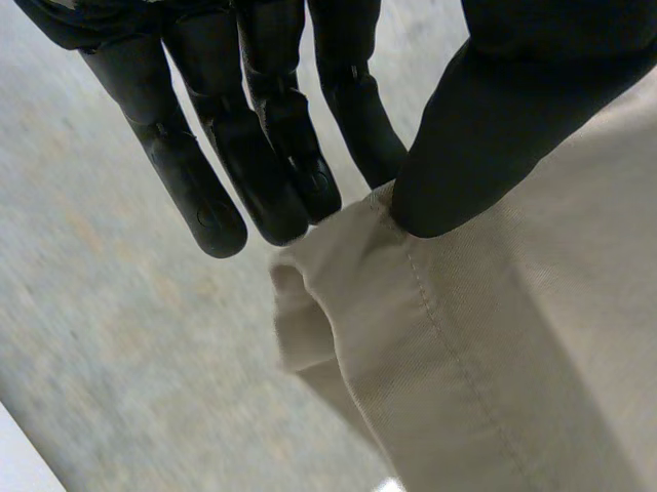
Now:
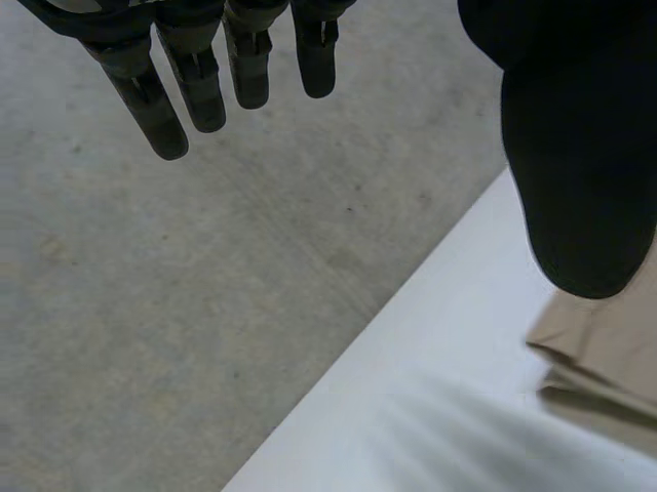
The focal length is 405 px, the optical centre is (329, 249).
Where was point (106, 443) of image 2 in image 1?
[227, 473]
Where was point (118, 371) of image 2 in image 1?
[246, 407]
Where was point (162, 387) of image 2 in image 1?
[282, 429]
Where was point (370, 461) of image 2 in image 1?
out of view
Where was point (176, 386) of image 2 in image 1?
[294, 430]
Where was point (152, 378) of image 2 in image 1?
[274, 419]
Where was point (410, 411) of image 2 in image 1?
out of view
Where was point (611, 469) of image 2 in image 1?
out of view
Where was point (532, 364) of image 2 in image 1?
out of view
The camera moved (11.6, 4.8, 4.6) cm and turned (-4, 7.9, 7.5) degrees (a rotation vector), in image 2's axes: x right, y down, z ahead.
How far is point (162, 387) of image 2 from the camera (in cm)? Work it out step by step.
Match in image 1: (282, 429)
Lens distortion: small
Without the rotation = (282, 429) rotated by (4, -7.9, -7.5) degrees = (249, 408)
Shift in x = 249 - 162 = 87 px
Pixels from centre = 249 - 329 = -80 px
Depth = (focal length × move right - pixels from centre × move ahead) / shift = (405 × 11.6 - (-80) × 4.6) / 87 = (4698 - (-368)) / 87 = 5066 / 87 = 58.2 cm
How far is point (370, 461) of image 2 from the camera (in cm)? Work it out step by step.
Match in image 1: out of view, so can't triangulate
Estimated depth ≈ 37.0 cm
